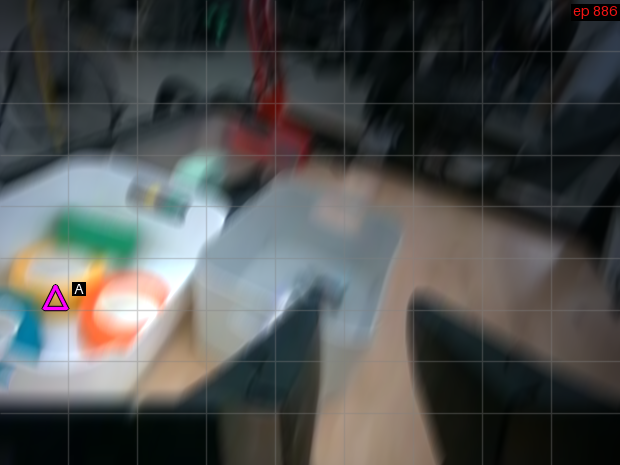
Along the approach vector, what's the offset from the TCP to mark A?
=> 16.3 centimetres
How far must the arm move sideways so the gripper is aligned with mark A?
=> 20.0 centimetres left
